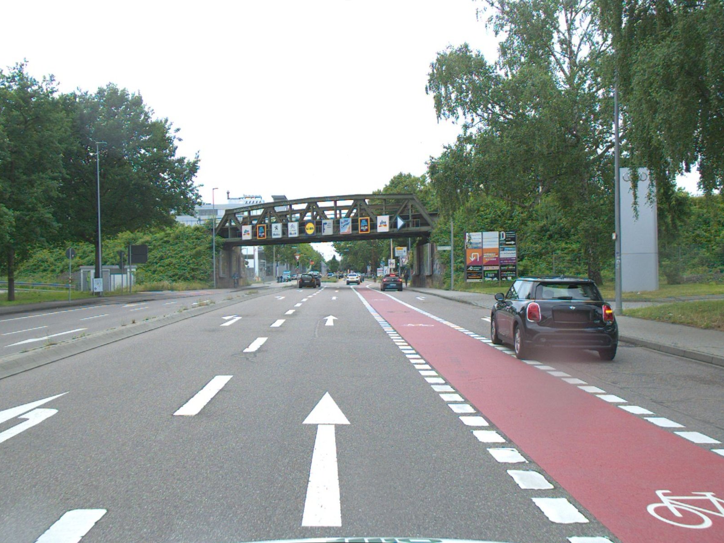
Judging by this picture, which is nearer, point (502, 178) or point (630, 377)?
point (630, 377)

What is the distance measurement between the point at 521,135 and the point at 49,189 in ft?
91.2

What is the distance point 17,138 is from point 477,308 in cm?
2988

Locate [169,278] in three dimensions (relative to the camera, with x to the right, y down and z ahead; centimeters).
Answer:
(-1994, 71, 7528)

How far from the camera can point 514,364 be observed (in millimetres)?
12317

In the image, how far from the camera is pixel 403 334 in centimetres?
1786

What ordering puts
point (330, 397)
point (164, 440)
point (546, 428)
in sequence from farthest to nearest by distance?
point (330, 397) > point (546, 428) > point (164, 440)

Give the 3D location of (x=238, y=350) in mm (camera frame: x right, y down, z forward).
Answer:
(-2392, 1455, 14140)

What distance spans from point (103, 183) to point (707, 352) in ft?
156

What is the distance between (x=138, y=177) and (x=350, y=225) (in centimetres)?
2554

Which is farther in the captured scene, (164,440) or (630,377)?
(630,377)

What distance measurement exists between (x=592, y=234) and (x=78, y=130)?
36.1 metres

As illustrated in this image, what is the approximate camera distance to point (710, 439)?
692cm

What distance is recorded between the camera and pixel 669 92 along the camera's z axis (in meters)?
16.7

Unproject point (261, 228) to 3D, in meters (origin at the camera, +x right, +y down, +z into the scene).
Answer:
(-10.86, -4.45, 78.83)

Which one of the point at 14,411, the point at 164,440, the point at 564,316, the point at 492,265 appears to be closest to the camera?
the point at 164,440

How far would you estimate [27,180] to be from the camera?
1722 inches

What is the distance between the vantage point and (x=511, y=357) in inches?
517

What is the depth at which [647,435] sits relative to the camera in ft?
23.2

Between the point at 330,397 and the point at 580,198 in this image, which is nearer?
the point at 330,397

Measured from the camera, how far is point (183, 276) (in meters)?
75.1

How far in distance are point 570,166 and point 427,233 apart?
3327cm

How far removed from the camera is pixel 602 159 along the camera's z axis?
3624cm
